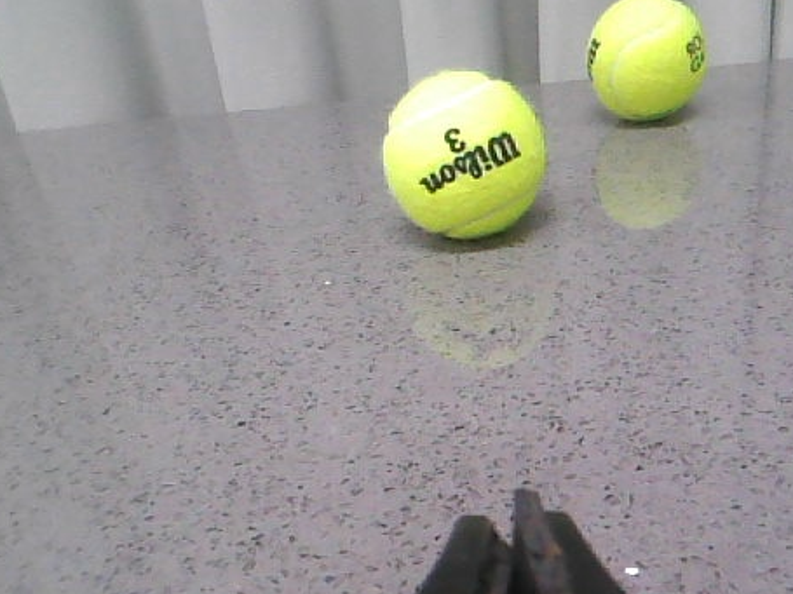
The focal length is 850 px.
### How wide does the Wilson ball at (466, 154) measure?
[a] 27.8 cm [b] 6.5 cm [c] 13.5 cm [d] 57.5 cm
b

